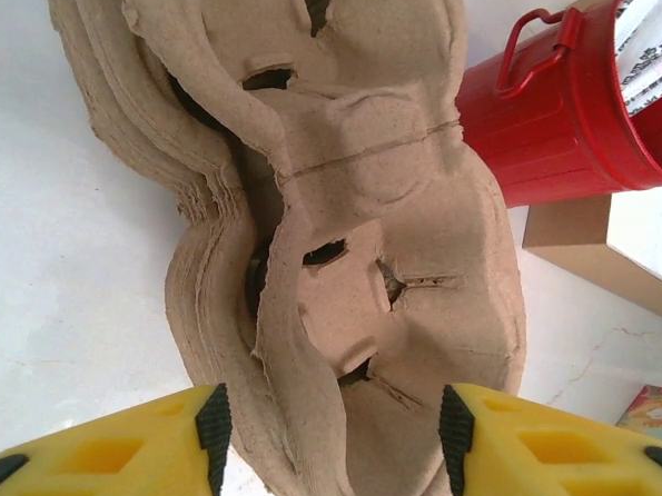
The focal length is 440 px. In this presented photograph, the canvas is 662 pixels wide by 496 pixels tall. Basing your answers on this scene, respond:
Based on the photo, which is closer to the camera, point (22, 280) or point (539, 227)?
point (22, 280)

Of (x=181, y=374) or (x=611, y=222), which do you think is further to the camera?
(x=611, y=222)

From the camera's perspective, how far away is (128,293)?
185 millimetres

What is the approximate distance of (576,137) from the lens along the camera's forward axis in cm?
18.6

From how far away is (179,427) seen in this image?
7.2cm

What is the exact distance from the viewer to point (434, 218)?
15.6cm

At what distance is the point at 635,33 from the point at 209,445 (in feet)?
0.713

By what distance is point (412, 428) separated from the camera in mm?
145

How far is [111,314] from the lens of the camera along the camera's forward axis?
181mm

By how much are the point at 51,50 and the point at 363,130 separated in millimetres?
147

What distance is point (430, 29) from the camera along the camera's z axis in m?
0.136

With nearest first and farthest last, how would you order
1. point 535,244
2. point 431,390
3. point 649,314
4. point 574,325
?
1. point 431,390
2. point 535,244
3. point 574,325
4. point 649,314

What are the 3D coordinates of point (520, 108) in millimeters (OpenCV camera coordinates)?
(87, -65, 201)

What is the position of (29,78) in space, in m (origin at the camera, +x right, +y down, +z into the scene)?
(-0.120, -0.068, 0.171)

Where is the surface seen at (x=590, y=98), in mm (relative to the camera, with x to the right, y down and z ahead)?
(104, -60, 174)

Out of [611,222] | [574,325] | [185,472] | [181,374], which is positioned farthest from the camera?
[574,325]

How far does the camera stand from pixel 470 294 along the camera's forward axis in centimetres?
15.9

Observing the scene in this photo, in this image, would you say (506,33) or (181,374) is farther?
(506,33)

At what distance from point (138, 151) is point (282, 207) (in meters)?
0.051

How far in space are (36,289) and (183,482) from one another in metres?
0.138

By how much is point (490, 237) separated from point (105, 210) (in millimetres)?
153

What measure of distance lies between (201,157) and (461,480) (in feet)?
0.310

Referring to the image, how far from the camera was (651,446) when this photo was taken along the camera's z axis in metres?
0.065
